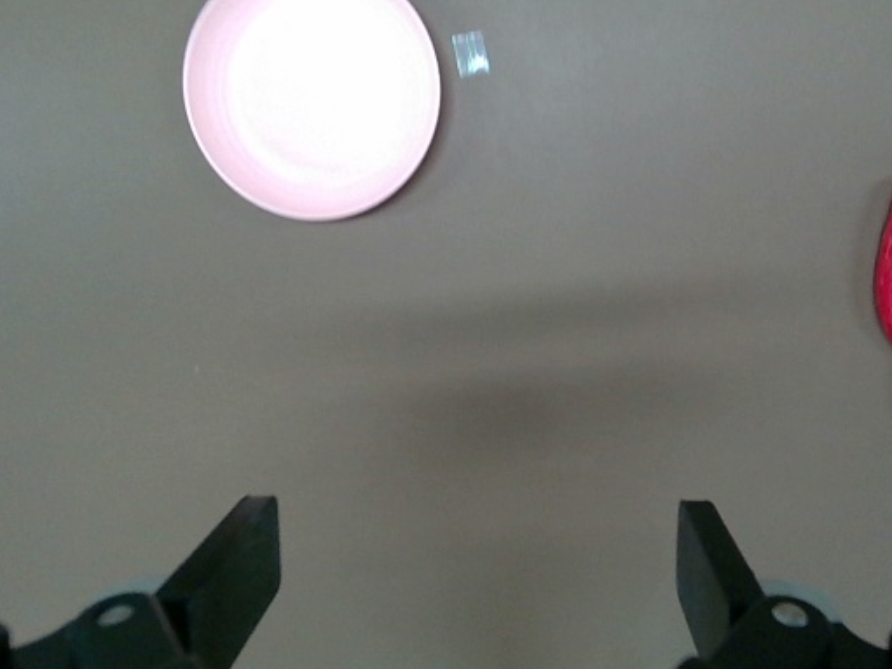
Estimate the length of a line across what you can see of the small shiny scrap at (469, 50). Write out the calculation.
Physical size ≈ 3.5 cm
Edge pixels: (466, 31), (475, 76)
Size in the image = √((475 - 466)² + (76 - 31)²) = 46 px
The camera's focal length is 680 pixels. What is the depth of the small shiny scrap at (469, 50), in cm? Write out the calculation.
Distance from the camera = focal length × physical size / size in the image = 680 × 3.5 / 46 = 51.7 cm
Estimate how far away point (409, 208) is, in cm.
54.8
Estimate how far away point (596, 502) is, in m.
0.580
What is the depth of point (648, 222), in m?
0.545
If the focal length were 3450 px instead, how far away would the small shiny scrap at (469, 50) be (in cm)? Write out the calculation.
Distance from the camera = focal length × physical size / size in the image = 3450 × 3.5 / 46 = 262.5 cm
